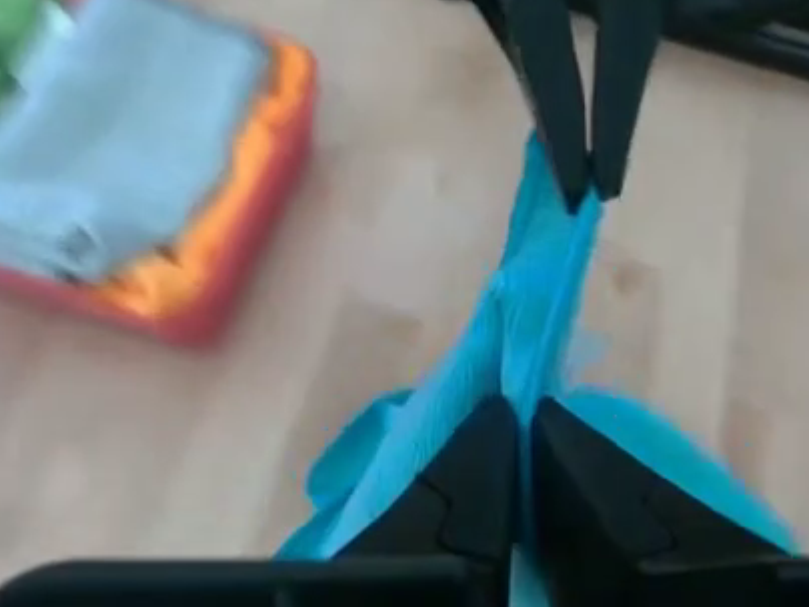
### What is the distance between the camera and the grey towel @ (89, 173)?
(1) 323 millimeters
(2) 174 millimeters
1

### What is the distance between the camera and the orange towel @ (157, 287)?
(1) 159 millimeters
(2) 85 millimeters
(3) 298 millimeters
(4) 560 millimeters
3

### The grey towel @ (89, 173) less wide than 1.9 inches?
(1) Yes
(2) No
2

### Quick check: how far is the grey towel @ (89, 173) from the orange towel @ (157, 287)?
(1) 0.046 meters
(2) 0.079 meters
2

